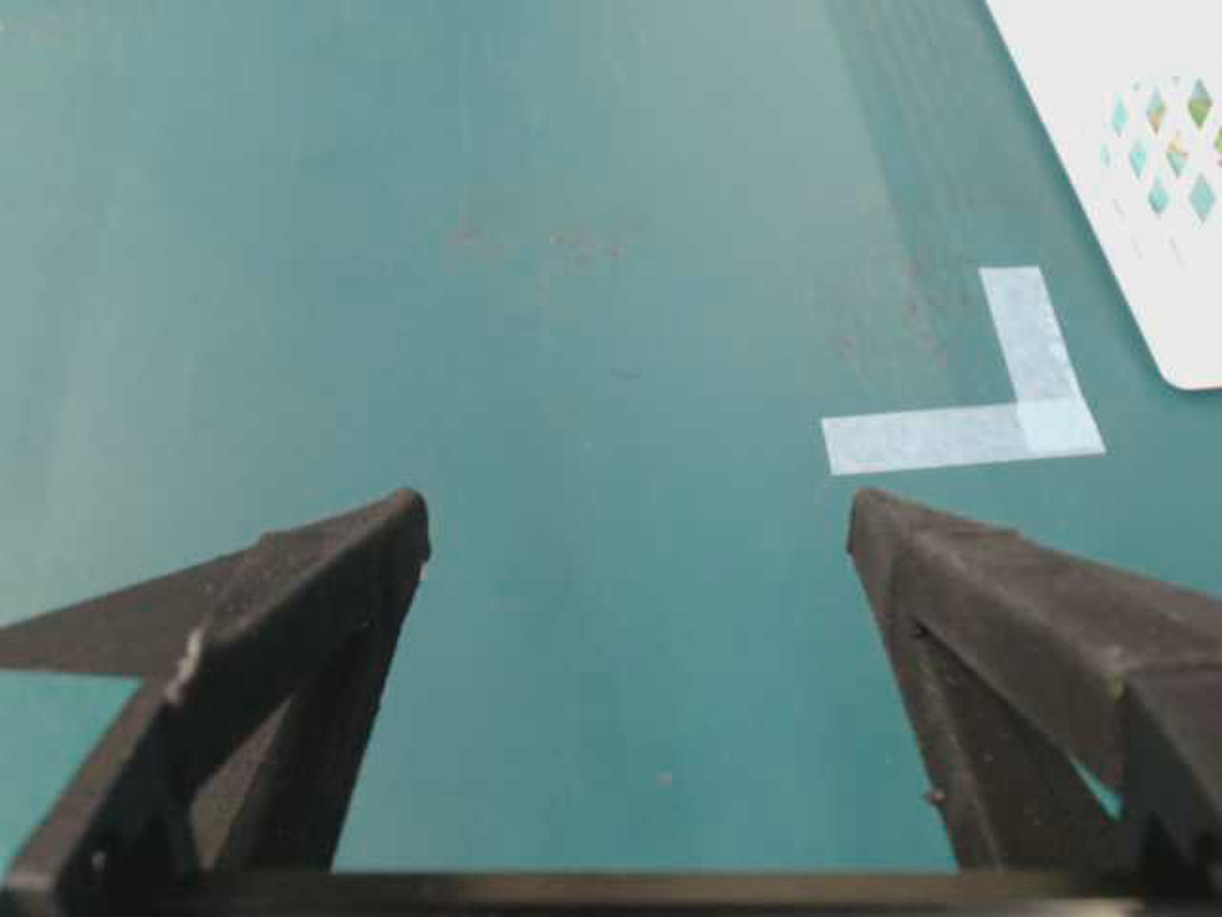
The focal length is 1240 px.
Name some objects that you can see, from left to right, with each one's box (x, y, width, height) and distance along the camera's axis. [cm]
white tape: [821, 267, 285, 209], 33.1 cm
white plastic basket: [989, 0, 233, 390], 33.6 cm

